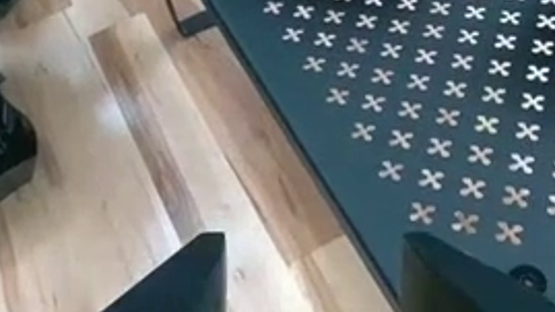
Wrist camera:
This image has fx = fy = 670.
| distance from the point at (168, 79) to the point at (543, 292) (cm) | 31 |
| the point at (378, 129) distance to camera (cm) | 20 |
| farther object (the point at (13, 56) | the point at (543, 292)) | point at (13, 56) |
| the point at (316, 203) z-depth (cm) | 37 |
| the point at (13, 56)–the point at (316, 203) distance (cm) | 25 |
